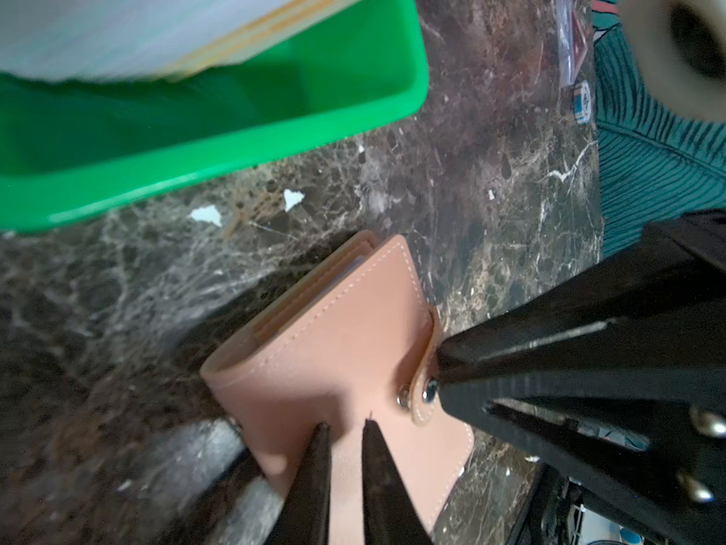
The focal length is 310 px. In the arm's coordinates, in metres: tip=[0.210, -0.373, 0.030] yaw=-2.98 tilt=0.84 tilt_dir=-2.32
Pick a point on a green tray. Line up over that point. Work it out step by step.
Green tray: at (32, 156)
Where the gripper would land: (336, 437)
Offset right in the picture ≈ -0.067 m
Offset up in the picture ≈ 0.071 m
Picture right, in the arm's axes = (cos(yaw), sin(yaw)) = (cos(-2.98), sin(-2.98)) = (-0.987, -0.161)
Picture up, in the arm's axes = (-sin(yaw), cos(yaw)) = (0.161, -0.987)
Move = offset right × picture right + offset up × picture up = -0.067 × (-0.987, -0.161) + 0.071 × (0.161, -0.987) = (0.078, -0.059) m
Goal = tip + move = (0.210, -0.373) + (0.078, -0.059) = (0.288, -0.432) m
Length of the move = √(0.078² + (-0.059)²) = 0.098 m
Lined up to begin with (within 0.02 m)? 0.098 ≥ 0.02, so no
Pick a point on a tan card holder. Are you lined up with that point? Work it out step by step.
Tan card holder: at (323, 360)
Where the gripper would land: (336, 437)
Offset right in the picture ≈ -0.005 m
Offset up in the picture ≈ 0.023 m
Picture right, in the arm's axes = (cos(yaw), sin(yaw)) = (cos(-2.98), sin(-2.98)) = (-0.987, -0.161)
Picture up, in the arm's axes = (-sin(yaw), cos(yaw)) = (0.161, -0.987)
Move = offset right × picture right + offset up × picture up = -0.005 × (-0.987, -0.161) + 0.023 × (0.161, -0.987) = (0.009, -0.022) m
Goal = tip + move = (0.210, -0.373) + (0.009, -0.022) = (0.219, -0.395) m
Length of the move = √(0.009² + (-0.022)²) = 0.024 m
Lined up (within 0.02 m)? 0.024 ≥ 0.02, so no
